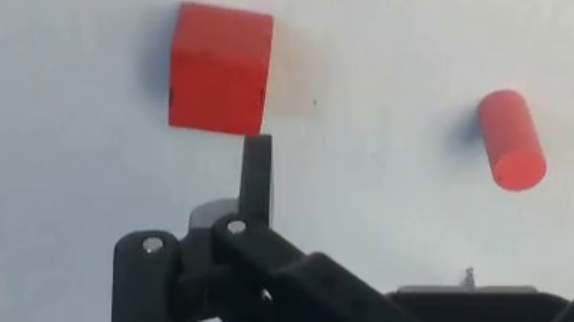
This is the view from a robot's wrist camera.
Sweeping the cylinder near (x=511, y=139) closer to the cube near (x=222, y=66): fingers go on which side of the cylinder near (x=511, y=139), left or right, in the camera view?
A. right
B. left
A. right

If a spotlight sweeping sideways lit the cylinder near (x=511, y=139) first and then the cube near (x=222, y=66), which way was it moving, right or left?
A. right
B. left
B. left

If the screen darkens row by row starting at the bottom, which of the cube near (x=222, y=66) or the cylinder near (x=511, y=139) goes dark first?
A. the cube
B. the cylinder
B. the cylinder

